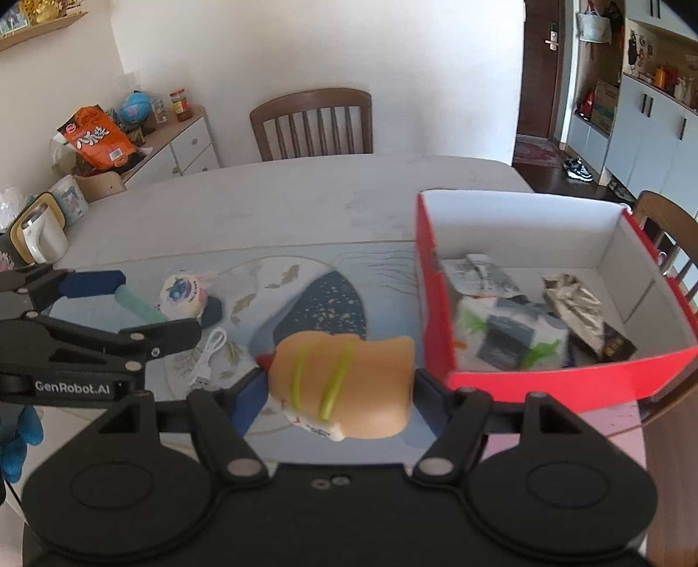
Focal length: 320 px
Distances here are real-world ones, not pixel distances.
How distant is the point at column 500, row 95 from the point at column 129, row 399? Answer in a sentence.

A string stretched from the point at column 129, row 399 to the point at column 500, row 95 would measure 140.7 centimeters.

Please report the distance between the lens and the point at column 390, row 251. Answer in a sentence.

The distance between the lens and the point at column 390, row 251 is 42.5 centimeters.

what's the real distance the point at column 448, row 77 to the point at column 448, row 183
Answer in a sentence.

The estimated distance from the point at column 448, row 183 to the point at column 448, row 77 is 80.1 centimeters.

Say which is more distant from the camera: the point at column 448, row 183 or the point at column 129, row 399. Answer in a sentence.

Of the two, the point at column 448, row 183 and the point at column 129, row 399, the farther is the point at column 448, row 183.

